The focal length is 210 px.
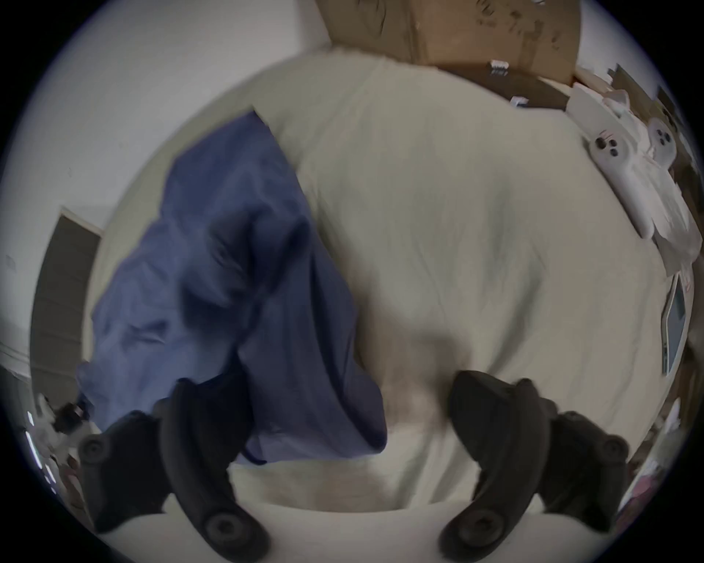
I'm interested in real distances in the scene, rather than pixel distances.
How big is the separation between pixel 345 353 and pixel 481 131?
0.209 metres

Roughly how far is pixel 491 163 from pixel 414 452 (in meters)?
0.198

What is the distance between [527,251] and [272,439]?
0.581ft

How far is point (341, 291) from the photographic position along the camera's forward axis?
0.107m

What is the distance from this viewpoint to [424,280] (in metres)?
0.108

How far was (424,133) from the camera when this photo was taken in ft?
0.459

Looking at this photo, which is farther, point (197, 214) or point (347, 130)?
point (347, 130)

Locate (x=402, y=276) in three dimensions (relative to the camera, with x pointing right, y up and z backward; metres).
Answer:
(0.027, 0.003, -0.111)

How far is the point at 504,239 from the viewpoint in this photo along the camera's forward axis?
0.102m

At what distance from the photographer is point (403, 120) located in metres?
0.151

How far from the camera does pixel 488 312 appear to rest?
0.094 metres

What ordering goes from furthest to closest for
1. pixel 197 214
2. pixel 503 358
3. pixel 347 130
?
pixel 347 130
pixel 197 214
pixel 503 358

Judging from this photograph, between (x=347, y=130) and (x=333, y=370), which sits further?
(x=347, y=130)

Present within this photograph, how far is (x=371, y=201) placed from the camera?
0.130m

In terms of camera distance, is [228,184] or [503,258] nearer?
[503,258]

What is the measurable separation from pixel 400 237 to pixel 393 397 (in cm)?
8.8

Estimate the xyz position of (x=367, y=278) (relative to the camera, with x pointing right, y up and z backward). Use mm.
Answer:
(8, 2, -116)

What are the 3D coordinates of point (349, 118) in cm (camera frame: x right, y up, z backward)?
(-0.2, 16.5, -16.8)

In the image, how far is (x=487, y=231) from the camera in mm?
106

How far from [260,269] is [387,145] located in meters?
0.135

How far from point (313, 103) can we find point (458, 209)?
235mm

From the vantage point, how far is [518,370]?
0.266ft

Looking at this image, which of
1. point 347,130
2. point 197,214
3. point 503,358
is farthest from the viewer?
point 347,130
